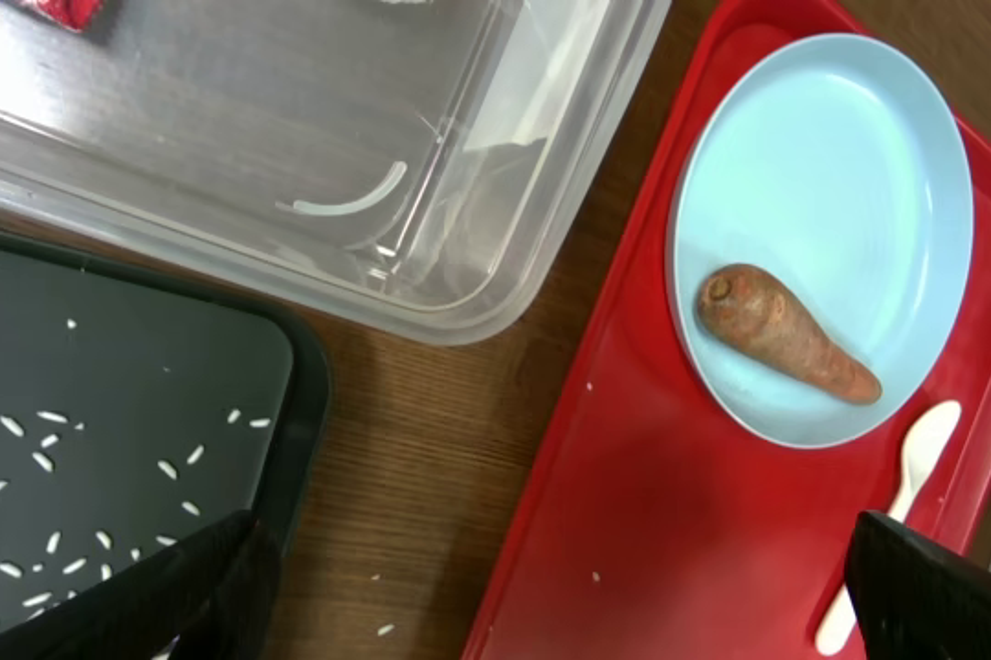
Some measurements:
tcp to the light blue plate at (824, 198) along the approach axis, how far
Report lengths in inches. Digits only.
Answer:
8.4
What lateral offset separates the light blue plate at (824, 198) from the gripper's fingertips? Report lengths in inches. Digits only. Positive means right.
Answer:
+5.0
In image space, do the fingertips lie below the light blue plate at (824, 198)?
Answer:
yes
